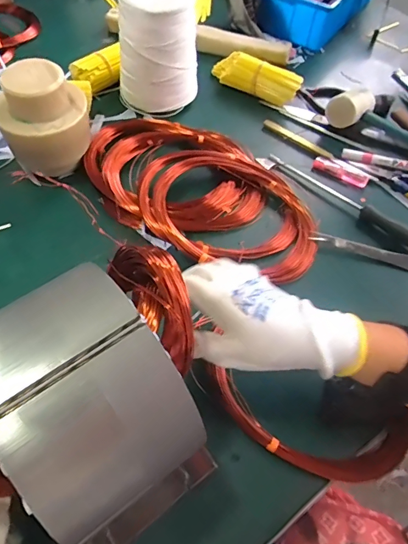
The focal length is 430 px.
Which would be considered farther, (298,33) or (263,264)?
(298,33)

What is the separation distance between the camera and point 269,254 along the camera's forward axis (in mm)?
531

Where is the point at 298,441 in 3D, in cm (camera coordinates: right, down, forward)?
(9.3, 16.8, 43.0)

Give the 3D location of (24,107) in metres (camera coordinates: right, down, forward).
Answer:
(-0.211, -0.193, 0.490)

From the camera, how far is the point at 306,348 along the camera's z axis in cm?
33.3

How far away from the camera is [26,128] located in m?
0.50

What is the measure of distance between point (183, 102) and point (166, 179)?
0.20 metres

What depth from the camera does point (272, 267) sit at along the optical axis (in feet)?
1.72

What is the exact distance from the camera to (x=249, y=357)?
1.117 ft

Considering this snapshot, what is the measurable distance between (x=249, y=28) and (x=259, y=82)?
17.6 cm

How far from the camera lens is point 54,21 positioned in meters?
0.90

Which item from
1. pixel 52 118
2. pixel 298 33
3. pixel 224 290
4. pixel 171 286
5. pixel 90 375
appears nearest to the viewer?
pixel 90 375

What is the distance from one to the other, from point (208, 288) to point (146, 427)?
5.52 inches

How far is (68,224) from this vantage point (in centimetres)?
52.5

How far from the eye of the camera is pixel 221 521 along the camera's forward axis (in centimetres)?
37.7

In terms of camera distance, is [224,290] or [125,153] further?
[125,153]

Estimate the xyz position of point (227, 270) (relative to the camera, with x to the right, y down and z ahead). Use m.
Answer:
(0.021, -0.002, 0.385)

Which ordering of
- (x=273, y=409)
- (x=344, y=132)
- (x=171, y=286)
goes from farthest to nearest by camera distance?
1. (x=344, y=132)
2. (x=273, y=409)
3. (x=171, y=286)

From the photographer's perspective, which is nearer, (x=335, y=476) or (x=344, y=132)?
(x=335, y=476)

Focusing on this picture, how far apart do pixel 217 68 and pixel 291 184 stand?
0.28 m

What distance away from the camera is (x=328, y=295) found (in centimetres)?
52.3

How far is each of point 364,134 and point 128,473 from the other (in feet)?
2.01

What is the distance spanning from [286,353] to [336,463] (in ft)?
0.47
